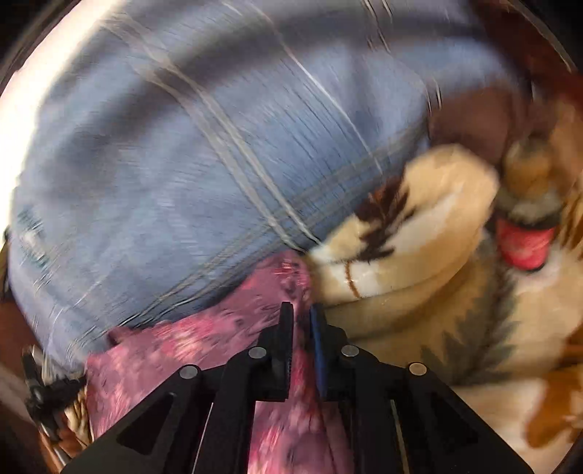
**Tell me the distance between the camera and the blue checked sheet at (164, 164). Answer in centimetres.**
13.9

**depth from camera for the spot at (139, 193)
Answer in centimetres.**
14.9

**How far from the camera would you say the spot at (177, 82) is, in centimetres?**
11.1

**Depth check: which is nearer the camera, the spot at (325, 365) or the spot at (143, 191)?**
spot at (325, 365)

